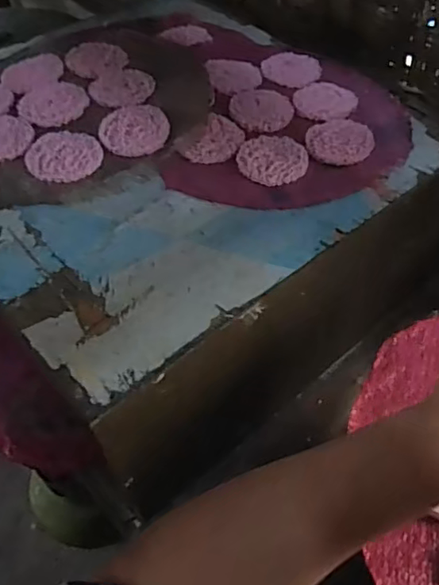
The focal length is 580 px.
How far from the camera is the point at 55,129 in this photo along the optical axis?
0.716 metres

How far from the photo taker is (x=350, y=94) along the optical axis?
730 millimetres

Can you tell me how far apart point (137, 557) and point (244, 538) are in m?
0.061

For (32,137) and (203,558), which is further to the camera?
(32,137)

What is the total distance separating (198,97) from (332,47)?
43.5 cm

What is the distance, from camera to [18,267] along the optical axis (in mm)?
582

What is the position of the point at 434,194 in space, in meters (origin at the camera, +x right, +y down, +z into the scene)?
(0.253, -0.115, 0.644)

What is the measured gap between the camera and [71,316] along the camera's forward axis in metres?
0.544

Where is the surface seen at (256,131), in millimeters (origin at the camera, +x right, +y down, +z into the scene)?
(49, -195, 696)

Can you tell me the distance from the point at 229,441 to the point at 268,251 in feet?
0.724

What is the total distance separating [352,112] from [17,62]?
0.458 metres

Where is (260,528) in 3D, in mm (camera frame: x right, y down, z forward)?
(23, 119, 297)

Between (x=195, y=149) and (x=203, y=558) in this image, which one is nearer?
(x=203, y=558)

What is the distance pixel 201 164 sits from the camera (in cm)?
67.1

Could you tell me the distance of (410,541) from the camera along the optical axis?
0.415 metres

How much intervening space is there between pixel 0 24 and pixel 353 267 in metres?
0.938

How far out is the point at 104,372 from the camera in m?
0.503

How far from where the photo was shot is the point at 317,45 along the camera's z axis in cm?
106.1

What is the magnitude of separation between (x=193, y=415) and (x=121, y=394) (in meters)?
0.088

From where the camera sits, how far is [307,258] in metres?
0.567
